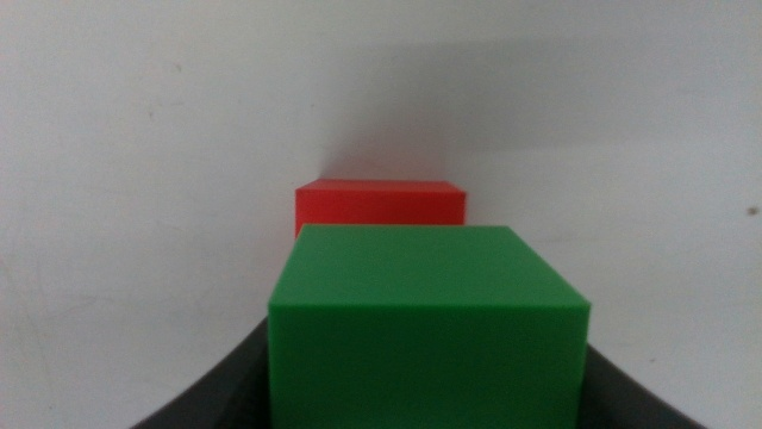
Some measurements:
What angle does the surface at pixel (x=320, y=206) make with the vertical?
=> 68 degrees
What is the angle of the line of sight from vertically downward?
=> 9 degrees
